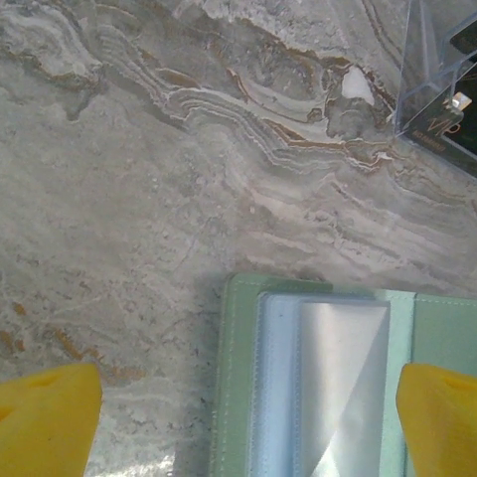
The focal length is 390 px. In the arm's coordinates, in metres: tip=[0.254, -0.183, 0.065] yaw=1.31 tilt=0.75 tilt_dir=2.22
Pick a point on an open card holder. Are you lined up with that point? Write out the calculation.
Open card holder: pixel (457, 338)
Going straight down, the gripper lands at: (174, 353)
Offset right in the image ≈ 0.124 m
Offset up in the image ≈ 0.000 m
Image right, in the arm's axes = (cos(yaw), sin(yaw)) = (cos(1.31), sin(1.31)) = (0.258, 0.966)
Image up, in the arm's axes = (-sin(yaw), cos(yaw)) = (-0.966, 0.258)
Move = offset right × image right + offset up × image up = 0.124 × (0.258, 0.966) + 0.000 × (-0.966, 0.258) = (0.032, 0.120) m
Goal = tip + move = (0.254, -0.183) + (0.032, 0.120) = (0.286, -0.063) m
Distance to move = √(0.032² + 0.120²) = 0.124 m
Lined up (within 0.02 m)? 0.124 ≥ 0.02, so no
